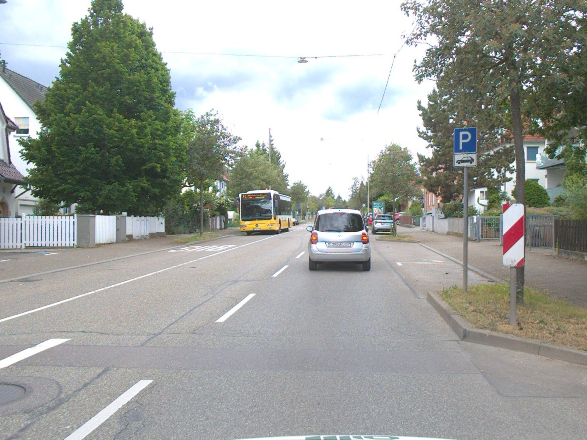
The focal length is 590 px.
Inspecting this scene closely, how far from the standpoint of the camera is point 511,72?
25.8 feet

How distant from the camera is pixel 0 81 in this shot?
42.9 m

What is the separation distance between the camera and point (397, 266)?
16.2 m

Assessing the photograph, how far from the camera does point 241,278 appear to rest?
1365 centimetres

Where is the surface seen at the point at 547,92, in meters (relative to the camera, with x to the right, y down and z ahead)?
(3.87, -1.85, 8.85)

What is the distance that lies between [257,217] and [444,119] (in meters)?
14.4

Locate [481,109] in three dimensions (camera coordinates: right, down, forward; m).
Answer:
(3.15, -1.76, 9.77)

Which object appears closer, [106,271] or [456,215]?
[106,271]

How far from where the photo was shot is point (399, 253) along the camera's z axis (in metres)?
21.4

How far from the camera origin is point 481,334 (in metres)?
7.08

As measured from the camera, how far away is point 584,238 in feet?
55.4

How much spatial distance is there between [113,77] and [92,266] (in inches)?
536

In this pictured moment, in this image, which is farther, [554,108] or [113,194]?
[113,194]

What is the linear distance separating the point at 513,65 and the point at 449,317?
11.4 feet

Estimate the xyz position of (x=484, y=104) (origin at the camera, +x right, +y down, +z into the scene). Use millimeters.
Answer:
(3261, -1883, 9972)

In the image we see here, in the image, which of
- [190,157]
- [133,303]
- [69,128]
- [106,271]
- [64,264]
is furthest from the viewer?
[190,157]

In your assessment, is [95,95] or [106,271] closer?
[106,271]

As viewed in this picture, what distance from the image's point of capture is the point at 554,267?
14.9 m

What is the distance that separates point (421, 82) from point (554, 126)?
9.47ft

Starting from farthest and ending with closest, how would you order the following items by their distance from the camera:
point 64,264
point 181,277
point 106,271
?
point 64,264 → point 106,271 → point 181,277

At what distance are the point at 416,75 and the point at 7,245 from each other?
2100cm

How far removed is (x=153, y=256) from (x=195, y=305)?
12073mm

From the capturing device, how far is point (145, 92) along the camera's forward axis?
2921cm
